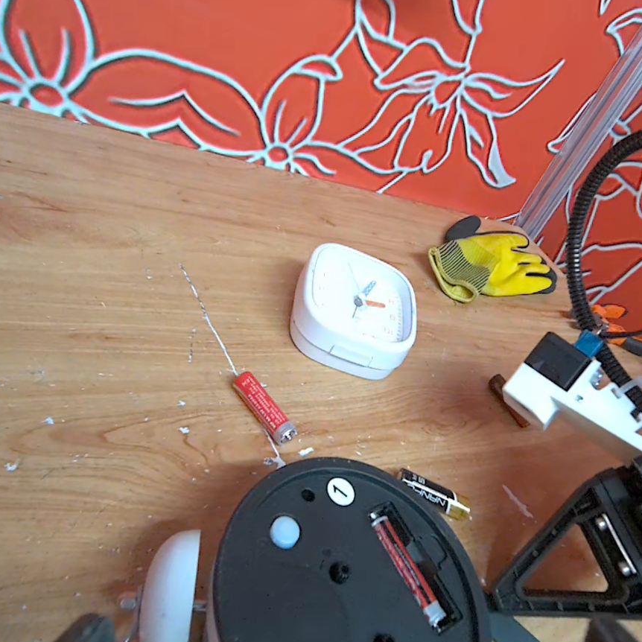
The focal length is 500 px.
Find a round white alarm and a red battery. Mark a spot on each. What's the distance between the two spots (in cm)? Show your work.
Round white alarm: pixel (355, 303), depth ≈ 38.1 cm
Red battery: pixel (256, 396), depth ≈ 30.3 cm
Gap in the image plane ≈ 8.5 cm
Depth gap = 38.1 − 30.3 = 7.8 cm
Total distance = √(gap in the image plane² + depth gap²) = √(8.5² + 7.8²) = 11.5 cm
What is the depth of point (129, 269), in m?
0.35
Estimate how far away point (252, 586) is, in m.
0.18
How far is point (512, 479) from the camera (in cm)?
37.3
